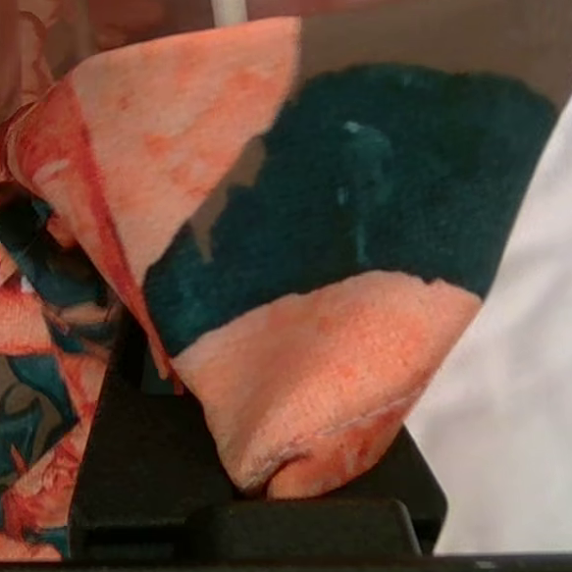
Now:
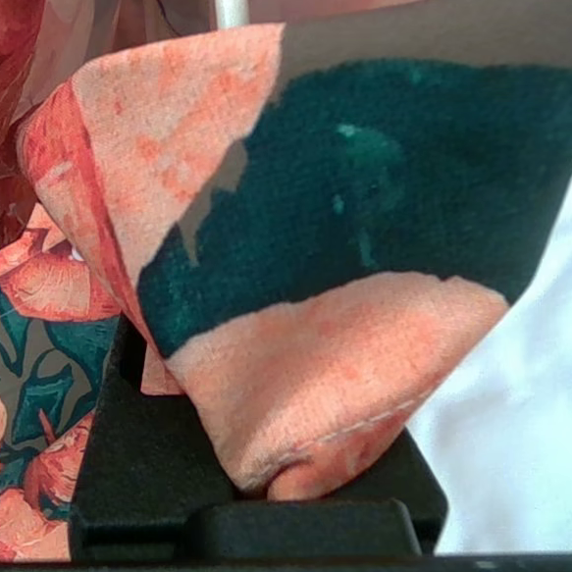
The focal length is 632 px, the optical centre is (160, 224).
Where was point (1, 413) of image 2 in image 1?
out of view
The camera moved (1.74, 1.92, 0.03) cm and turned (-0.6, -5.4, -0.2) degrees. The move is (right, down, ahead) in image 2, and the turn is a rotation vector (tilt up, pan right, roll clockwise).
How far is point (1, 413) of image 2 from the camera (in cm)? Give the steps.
Match in image 1: out of view, so can't triangulate
Depth by eye ≈ 36.7 cm
